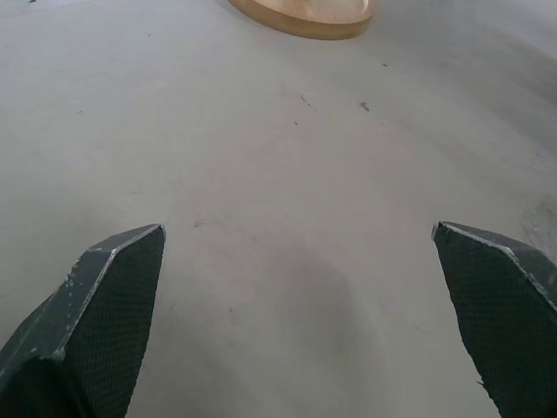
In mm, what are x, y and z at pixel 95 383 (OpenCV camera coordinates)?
(-30, 29, 62)

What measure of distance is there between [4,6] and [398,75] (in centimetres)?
24.3

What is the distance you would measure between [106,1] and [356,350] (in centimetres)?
25.1

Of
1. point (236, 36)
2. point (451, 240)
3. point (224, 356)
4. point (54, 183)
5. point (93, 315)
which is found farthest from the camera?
point (236, 36)

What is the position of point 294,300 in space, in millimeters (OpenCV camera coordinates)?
(5, 32, 135)

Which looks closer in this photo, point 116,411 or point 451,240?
point 116,411

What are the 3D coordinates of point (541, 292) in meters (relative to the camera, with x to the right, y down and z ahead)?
(0.043, 0.014, 0.064)

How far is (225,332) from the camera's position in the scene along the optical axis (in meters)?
0.122

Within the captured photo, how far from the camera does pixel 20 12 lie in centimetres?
21.2

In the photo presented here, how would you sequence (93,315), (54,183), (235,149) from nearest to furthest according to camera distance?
(93,315), (54,183), (235,149)

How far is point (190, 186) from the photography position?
0.157 meters

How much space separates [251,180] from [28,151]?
3.53 inches

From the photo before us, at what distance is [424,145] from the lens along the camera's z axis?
21.8 cm

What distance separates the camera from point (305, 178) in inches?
6.96

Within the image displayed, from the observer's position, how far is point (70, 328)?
0.188 ft

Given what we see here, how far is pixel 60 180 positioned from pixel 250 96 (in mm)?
106

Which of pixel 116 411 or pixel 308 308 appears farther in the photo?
pixel 308 308

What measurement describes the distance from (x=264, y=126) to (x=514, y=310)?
0.482 feet

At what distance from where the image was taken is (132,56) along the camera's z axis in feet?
0.683

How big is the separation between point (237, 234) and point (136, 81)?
0.104 metres

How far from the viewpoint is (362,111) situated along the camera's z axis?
0.225 meters

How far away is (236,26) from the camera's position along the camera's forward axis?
0.260 metres

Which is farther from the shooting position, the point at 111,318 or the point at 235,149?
the point at 235,149
